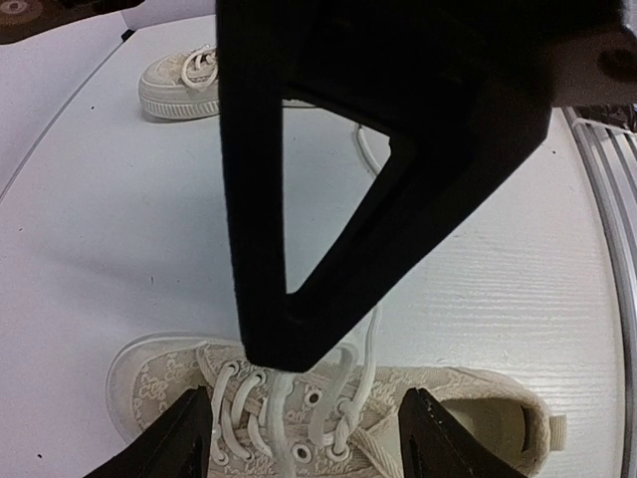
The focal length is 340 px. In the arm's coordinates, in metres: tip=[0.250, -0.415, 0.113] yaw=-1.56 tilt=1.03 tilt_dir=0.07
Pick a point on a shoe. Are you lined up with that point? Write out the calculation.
Shoe: pixel (177, 85)
Where the gripper would land if lowered straight down: (322, 412)
Gap right in the picture ≈ -0.143 m
Gap up in the picture ≈ 0.290 m
Picture right, in the arm's axes = (cos(yaw), sin(yaw)) = (cos(-1.56), sin(-1.56)) = (0.011, -1.000)
Picture up, in the arm's axes = (-sin(yaw), cos(yaw)) = (1.000, 0.011)
Move = gap right × picture right + gap up × picture up = -0.143 × (0.011, -1.000) + 0.290 × (1.000, 0.011) = (0.288, 0.146) m
Goal = tip + move = (0.250, -0.415) + (0.288, 0.146) = (0.538, -0.269) m
Distance to move = √(0.288² + 0.146²) = 0.323 m
Lined up (within 0.02 m)? 0.323 ≥ 0.02, so no
